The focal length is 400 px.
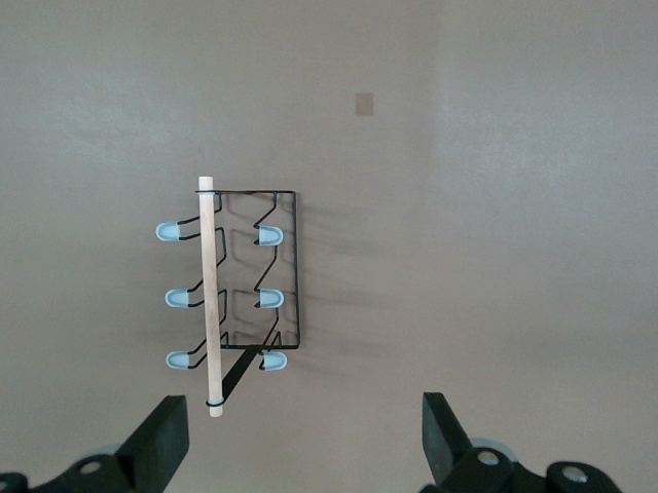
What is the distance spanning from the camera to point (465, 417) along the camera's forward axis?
22.90 inches

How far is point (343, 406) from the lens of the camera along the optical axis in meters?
0.59

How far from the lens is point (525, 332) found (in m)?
0.56

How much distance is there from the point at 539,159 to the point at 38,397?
81.7 centimetres

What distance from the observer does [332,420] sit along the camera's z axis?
594 mm

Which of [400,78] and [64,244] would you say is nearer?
[400,78]

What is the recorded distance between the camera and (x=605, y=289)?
0.55 metres

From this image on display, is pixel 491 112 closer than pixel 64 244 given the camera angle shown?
Yes

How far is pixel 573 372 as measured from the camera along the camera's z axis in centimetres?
56.4

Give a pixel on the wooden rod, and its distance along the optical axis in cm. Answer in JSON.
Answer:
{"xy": [211, 297], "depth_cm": 39.5}

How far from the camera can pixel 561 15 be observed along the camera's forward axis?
499 mm

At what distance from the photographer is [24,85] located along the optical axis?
54.7 cm

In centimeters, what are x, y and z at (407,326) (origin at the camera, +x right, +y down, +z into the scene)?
(10.7, 10.7, 56.7)

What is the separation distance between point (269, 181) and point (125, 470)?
1.532 feet

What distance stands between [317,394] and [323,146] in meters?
0.36

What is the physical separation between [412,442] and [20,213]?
0.67 m

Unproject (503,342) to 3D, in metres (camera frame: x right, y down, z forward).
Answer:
(0.243, 0.130, 0.564)
